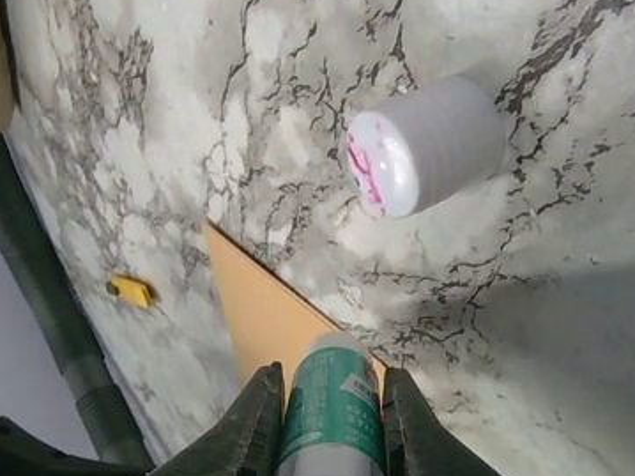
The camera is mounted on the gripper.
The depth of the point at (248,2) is 7.1 in.
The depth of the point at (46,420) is 29.7 in.
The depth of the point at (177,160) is 11.0 in.
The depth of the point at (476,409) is 6.5 in.
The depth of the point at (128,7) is 10.0 in.
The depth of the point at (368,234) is 6.9 in.
